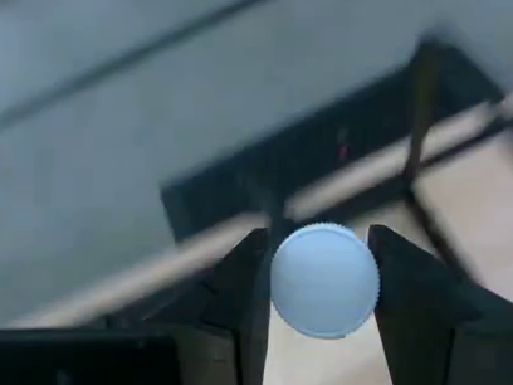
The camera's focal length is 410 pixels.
To grasp the white cap, what opening width is needed?
Answer:
Width-wise, the white cap comes in at 2.4 centimeters.
